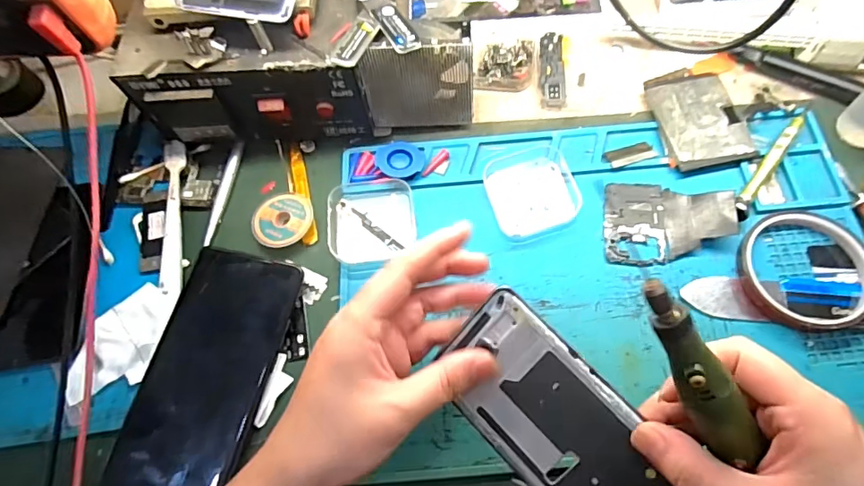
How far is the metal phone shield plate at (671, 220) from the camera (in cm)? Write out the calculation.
Edges: (603, 224), (739, 228)
Physical size parallel to the image plane ≈ 9.8 cm
Size in pixels = sqrt((739 - 603)^2 + (228 - 224)^2) = 136 px
Focal length ≈ 500 px
Depth = focal length * physical size / size in pixels = 500 * 9.8 / 136 = 36.0 cm
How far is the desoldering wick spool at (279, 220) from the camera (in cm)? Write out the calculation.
Edges: (251, 221), (314, 221)
Physical size parallel to the image plane ≈ 4.8 cm
Size in pixels = 314 - 251 = 63 px
Depth = focal length * physical size / size in pixels = 500 * 4.8 / 63 = 38.1 cm
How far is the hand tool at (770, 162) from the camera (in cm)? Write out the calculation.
Edges: (800, 112), (739, 212)
Physical size parallel to the image plane ≈ 8.9 cm
Size in pixels = sqrt((800 - 739)^2 + (212 - 112)^2) = 117 px
Depth = focal length * physical size / size in pixels = 500 * 8.9 / 117 = 38.0 cm
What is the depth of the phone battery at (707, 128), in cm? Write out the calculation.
Edges: (676, 73), (716, 166)
Physical size parallel to the image plane ≈ 8.2 cm
Size in pixels = sqrt((716 - 676)^2 + (166 - 73)^2) = 101 px
Depth = focal length * physical size / size in pixels = 500 * 8.2 / 101 = 40.6 cm
